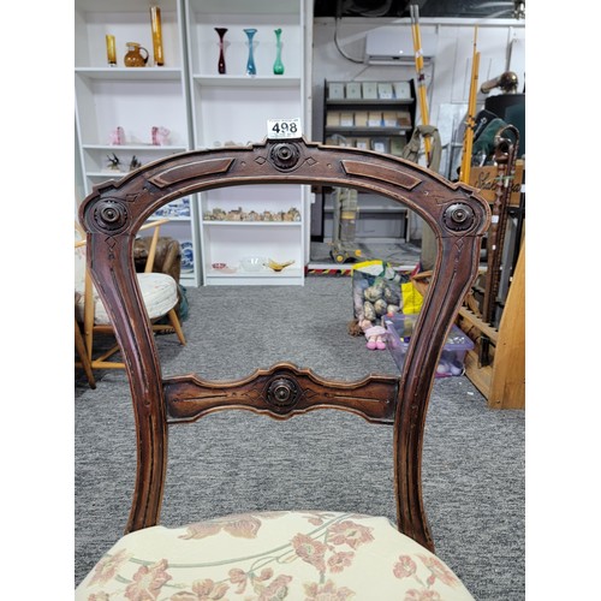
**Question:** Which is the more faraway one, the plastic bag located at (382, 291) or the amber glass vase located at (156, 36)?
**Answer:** the amber glass vase

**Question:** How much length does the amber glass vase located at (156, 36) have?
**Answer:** 0.29 metres

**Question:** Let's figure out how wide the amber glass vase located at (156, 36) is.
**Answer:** 0.04 metres

